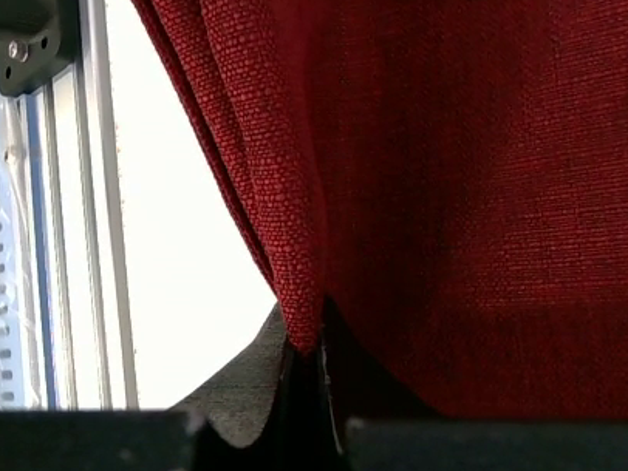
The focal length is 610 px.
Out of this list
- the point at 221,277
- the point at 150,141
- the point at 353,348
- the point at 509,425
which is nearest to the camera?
the point at 509,425

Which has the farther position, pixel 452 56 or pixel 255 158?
pixel 452 56

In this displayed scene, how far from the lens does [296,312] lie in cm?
11.0

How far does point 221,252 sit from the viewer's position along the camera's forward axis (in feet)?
0.671

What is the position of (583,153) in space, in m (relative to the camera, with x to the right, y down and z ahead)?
(0.056, -0.017, 0.124)

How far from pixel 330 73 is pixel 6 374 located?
26.9 centimetres

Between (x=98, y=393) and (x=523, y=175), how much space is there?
206 mm

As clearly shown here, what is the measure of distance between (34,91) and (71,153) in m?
0.051

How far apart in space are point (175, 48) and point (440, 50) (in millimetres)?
64

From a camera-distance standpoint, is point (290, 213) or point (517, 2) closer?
point (290, 213)

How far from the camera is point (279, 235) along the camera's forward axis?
108 mm

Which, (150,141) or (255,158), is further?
(150,141)

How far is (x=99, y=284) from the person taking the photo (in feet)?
0.853

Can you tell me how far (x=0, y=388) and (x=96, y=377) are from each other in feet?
0.344

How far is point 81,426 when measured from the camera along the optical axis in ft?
0.109

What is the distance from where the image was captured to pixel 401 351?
148mm

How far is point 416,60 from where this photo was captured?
145mm

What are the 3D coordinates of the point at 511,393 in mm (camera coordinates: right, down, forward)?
(44, 35, 134)

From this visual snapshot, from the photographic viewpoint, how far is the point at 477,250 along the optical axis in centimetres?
13.8

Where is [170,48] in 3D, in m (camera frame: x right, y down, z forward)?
(-0.027, -0.035, 0.113)

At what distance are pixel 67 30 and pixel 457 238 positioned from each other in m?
0.212

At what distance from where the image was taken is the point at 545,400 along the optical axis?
0.424ft

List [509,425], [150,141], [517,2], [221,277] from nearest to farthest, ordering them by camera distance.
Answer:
[509,425] < [517,2] < [221,277] < [150,141]
